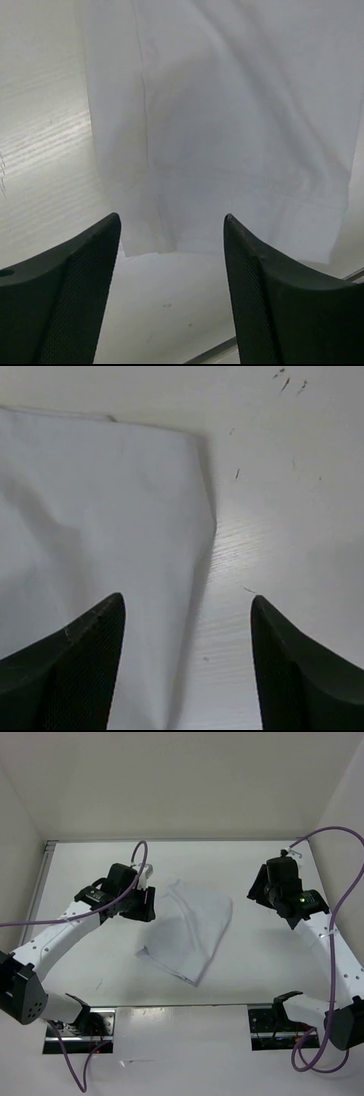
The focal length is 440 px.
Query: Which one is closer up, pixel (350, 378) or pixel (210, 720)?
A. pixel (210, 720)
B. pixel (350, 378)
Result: B
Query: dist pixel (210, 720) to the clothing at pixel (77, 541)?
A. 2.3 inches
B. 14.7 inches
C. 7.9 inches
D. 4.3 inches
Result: C
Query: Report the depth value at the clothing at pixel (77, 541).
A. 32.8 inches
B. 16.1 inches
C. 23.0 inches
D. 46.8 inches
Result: B
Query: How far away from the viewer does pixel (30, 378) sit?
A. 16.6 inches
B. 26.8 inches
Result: A
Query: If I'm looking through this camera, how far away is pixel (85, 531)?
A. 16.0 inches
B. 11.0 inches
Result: A
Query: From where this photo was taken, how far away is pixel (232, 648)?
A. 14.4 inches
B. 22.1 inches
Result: A
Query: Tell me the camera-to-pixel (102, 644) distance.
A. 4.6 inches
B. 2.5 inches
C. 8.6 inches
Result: A
